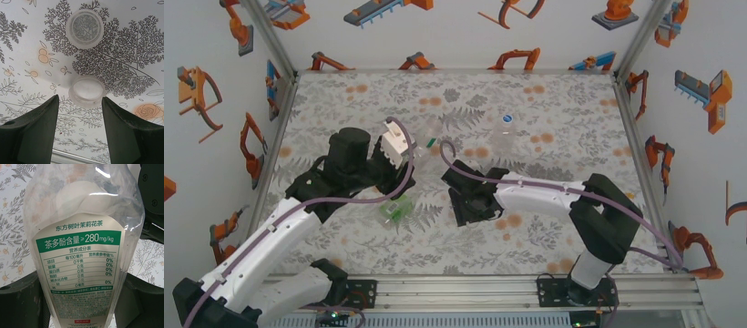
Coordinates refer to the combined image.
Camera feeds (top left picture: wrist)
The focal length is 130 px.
> The flowery tablecloth at 163,20 and the spot at 4,72: which of them is farther from the lens?
the spot at 4,72
> depth of the spot at 61,10
11.9 cm
> Is it the case that the spot at 163,52 lies farther from the camera than the spot at 30,90?
no
> How far into the scene is the spot at 13,9, counting from the camera?
12.2 cm
> Using depth, how far is the flowery tablecloth at 163,20 from the spot at 30,90?
15.9 cm
> How far does the camera sit from the spot at 56,10?
11.9 cm
> Estimate the distance between the camera and the spot at 41,4.
11.8 cm
